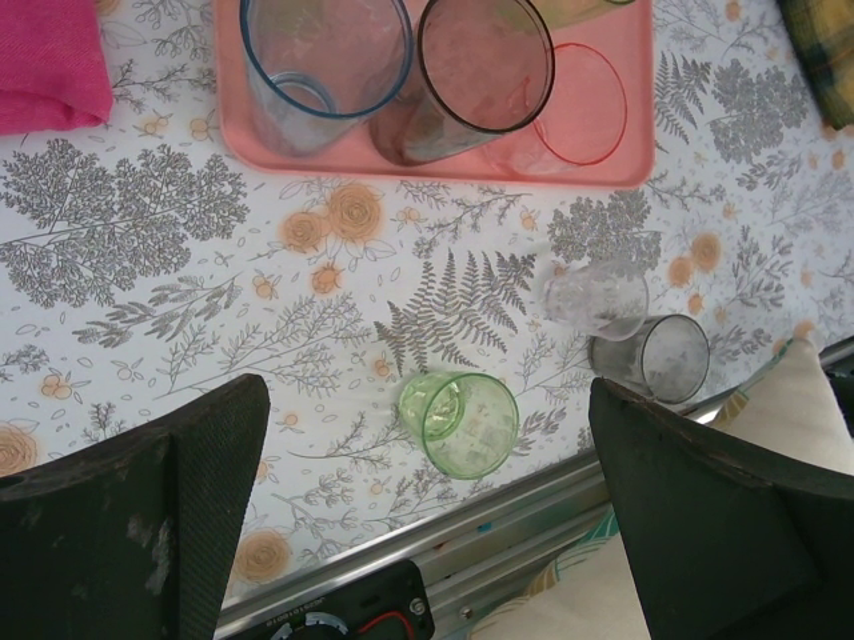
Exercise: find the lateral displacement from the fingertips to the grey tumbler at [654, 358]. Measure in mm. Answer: 182 millimeters to the right
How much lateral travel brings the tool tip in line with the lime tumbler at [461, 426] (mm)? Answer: 29 millimeters to the right
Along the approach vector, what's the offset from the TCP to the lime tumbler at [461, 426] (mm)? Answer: 129 millimeters
